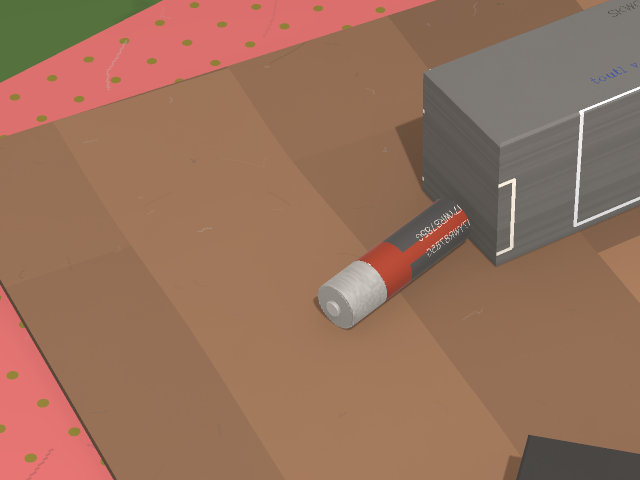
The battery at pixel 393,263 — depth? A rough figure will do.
67 cm.

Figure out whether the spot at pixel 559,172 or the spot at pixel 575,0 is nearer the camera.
The spot at pixel 559,172.

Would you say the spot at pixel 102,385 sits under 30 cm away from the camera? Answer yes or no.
No.

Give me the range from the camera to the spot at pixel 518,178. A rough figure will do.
67 cm.

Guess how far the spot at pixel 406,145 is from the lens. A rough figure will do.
73 cm.

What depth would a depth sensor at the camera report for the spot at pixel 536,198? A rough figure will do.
68 cm.

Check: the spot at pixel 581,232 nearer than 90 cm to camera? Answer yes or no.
Yes.

